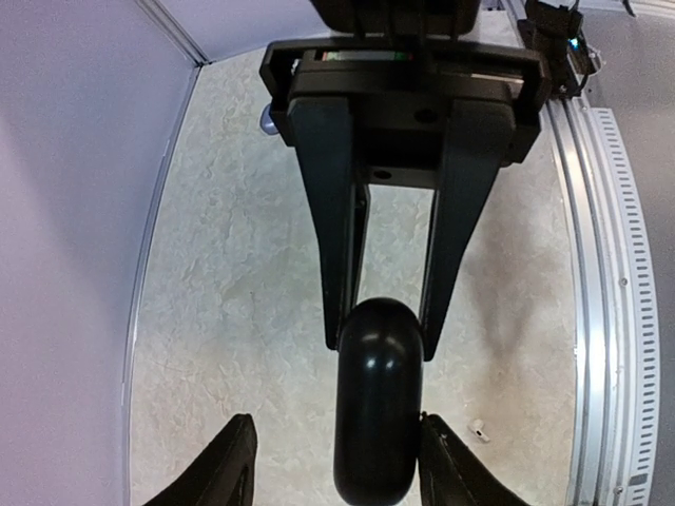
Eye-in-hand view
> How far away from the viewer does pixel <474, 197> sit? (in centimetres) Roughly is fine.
10
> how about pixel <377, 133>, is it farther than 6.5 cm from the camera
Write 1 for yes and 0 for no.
1
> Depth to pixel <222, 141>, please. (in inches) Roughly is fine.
26
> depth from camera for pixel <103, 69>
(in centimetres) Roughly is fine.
54
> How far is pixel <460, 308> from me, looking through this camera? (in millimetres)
430
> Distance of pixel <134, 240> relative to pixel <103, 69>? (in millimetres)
352
